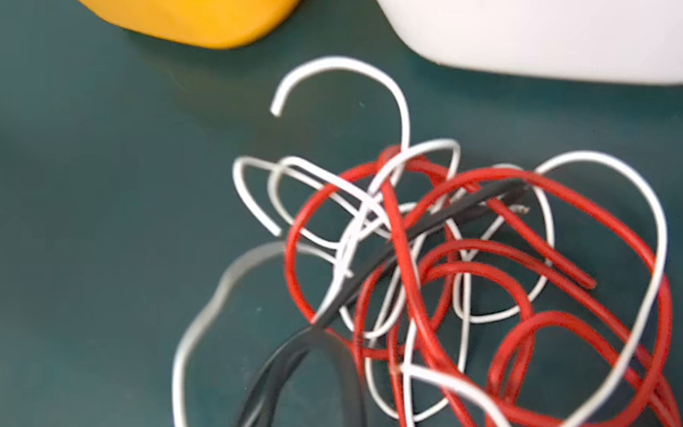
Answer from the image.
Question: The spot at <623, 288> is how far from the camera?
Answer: Approx. 15.2 cm

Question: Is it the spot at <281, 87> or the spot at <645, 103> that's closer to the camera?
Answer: The spot at <645, 103>

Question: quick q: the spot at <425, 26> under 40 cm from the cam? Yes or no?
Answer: Yes

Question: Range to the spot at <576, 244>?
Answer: Approx. 16.3 cm

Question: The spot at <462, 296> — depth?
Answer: Approx. 17.1 cm

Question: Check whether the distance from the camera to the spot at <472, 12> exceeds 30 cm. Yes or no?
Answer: No

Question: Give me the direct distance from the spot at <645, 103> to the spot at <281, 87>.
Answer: Approx. 14.3 cm

